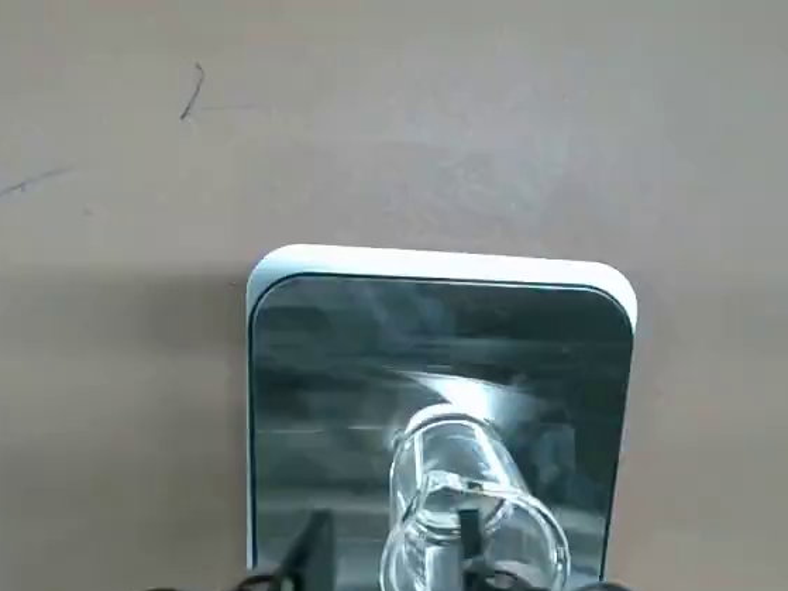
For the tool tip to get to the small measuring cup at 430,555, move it 0.9 cm right, 0.5 cm down and 0.4 cm back.
